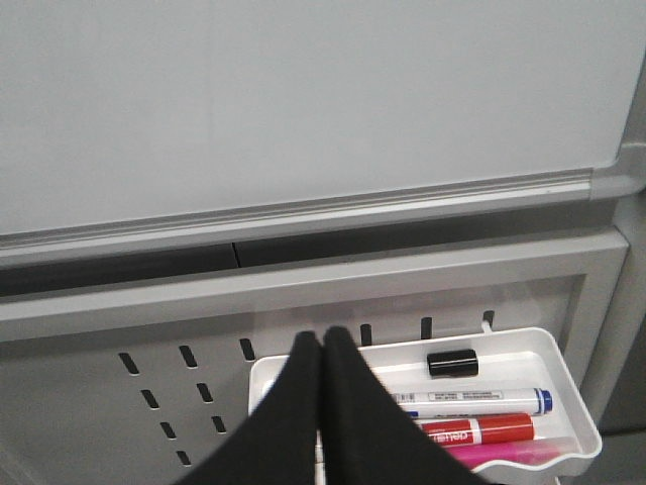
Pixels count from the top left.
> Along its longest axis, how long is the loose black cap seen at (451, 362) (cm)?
3.6 cm
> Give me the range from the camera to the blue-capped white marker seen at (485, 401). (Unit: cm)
34.9 cm
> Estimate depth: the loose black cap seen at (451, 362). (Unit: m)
0.367 m
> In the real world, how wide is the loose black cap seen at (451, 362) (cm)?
1.9 cm
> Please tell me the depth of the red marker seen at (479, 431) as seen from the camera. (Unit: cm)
33.1 cm
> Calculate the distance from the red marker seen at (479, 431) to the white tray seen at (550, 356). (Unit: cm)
8.6 cm
